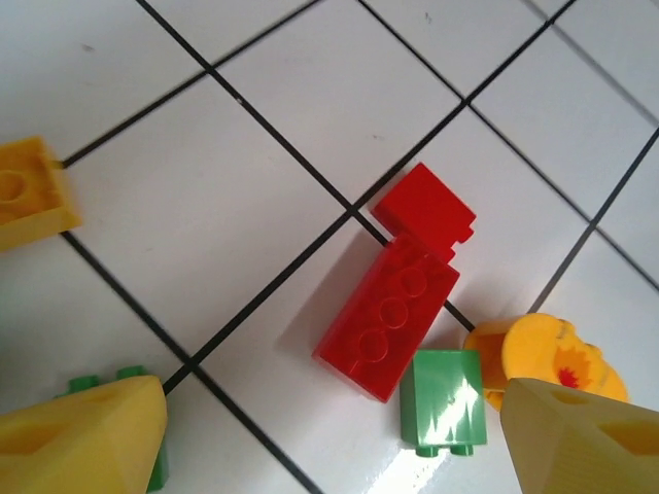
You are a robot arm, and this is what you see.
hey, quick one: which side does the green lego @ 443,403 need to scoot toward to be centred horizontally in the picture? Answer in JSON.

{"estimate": "left"}

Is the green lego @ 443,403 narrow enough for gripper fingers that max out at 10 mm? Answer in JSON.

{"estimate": false}

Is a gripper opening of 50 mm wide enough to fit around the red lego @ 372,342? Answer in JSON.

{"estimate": true}

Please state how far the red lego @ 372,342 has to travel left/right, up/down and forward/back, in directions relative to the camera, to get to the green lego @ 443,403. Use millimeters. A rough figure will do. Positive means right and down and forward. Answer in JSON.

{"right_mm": 30, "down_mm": 27, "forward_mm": 7}

